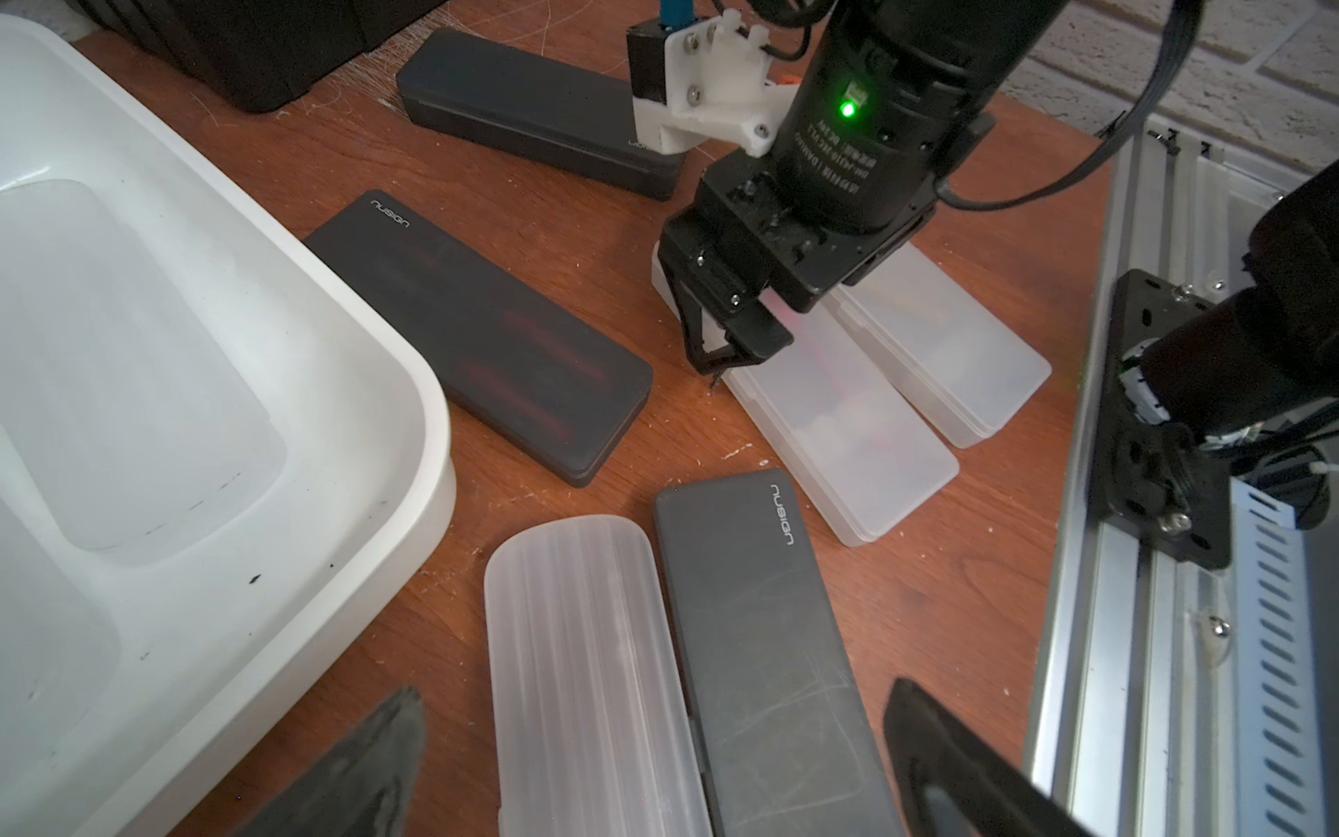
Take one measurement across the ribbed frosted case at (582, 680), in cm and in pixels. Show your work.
Physical span ≈ 7.6 cm
Edges: (492, 686), (677, 674)
Span in pixels = √((677 - 492)² + (686 - 674)²) = 185 px
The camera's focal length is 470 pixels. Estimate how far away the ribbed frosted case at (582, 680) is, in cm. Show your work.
Depth = focal length · physical span / span in pixels = 470 · 7.6 / 185 = 19.3 cm
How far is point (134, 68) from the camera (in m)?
0.323
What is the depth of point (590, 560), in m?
0.211
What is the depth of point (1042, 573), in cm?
25.2
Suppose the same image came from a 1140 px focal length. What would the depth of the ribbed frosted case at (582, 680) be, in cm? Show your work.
Depth = focal length · physical span / span in pixels = 1140 · 7.6 / 185 = 46.8 cm
